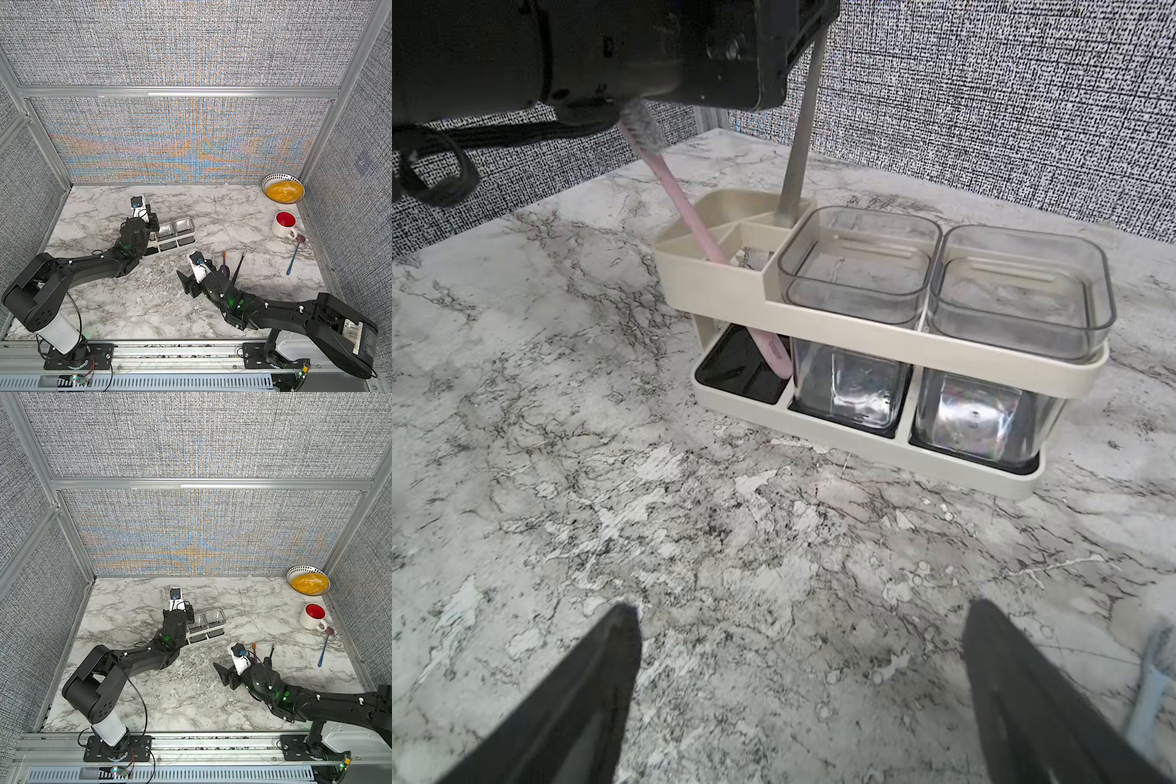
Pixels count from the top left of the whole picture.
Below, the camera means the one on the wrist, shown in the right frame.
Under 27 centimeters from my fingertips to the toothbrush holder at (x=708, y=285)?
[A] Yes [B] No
A
